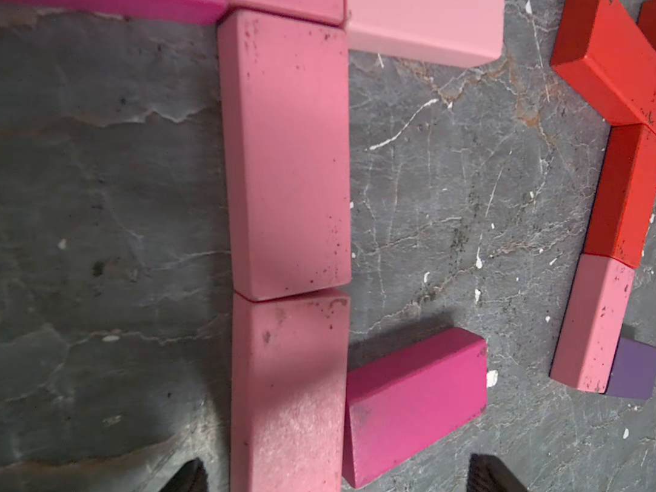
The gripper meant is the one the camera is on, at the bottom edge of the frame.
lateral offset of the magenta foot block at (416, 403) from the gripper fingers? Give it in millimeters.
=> 24 mm to the right
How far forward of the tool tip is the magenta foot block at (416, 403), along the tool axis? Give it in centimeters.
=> 4 cm
